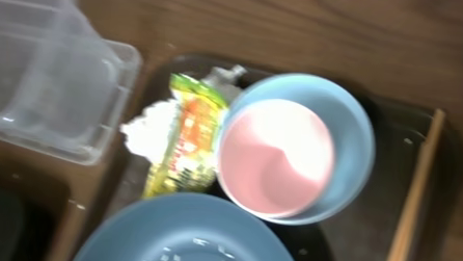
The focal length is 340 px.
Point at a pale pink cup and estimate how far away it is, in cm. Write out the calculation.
Location: (275, 147)
Edge pixels: (276, 100), (276, 217)
Size in the image = 217 - 100 = 117 px
Real size ~ 7.7 cm
Depth = focal length * real size / size in the image = 340 * 7.7 / 117 = 22.4 cm
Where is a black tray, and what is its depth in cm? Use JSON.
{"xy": [339, 246], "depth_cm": 27.8}
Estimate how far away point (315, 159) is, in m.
0.21
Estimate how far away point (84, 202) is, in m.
0.34
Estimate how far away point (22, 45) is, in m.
0.41
